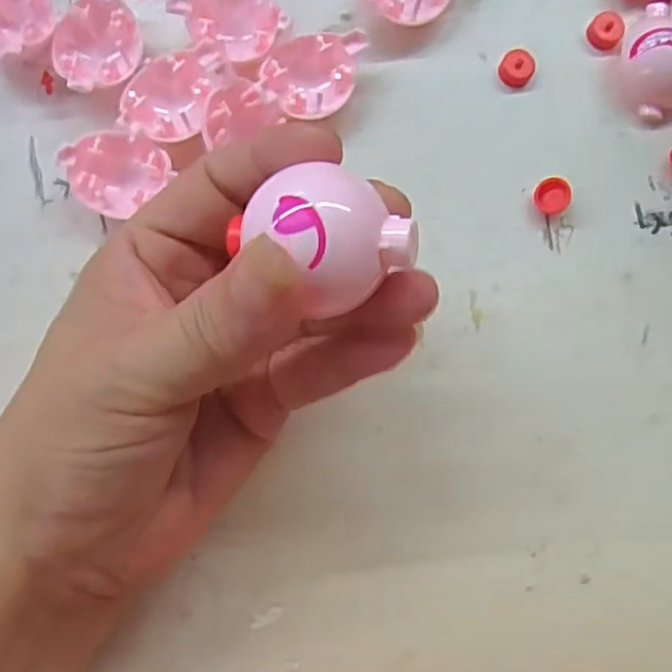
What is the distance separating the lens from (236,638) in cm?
21.0

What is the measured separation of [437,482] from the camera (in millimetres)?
216

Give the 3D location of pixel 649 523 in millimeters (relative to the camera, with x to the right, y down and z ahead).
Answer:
(108, 65, 215)

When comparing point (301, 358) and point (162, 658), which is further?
point (162, 658)

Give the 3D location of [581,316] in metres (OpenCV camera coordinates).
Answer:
(0.087, -0.007, 0.221)

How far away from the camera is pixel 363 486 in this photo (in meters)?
0.21

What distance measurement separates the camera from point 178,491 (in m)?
0.16

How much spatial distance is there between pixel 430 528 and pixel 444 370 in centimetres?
5.5

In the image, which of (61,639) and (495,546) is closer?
(61,639)

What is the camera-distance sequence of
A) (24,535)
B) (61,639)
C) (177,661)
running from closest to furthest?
(24,535)
(61,639)
(177,661)

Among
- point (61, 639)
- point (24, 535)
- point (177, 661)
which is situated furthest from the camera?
point (177, 661)

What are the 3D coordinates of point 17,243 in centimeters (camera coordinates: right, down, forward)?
(-11.2, -3.3, 22.0)

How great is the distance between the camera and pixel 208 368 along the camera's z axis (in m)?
0.13

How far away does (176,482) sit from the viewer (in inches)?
6.49

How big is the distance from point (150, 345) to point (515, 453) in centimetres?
13.7

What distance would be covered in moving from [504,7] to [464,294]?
0.11 m

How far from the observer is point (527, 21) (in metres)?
0.23

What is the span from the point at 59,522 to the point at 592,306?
18.2 cm

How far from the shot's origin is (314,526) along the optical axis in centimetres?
21.3

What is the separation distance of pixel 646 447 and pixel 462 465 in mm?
65

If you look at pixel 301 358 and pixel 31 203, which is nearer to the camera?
pixel 301 358

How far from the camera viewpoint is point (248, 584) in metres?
0.21
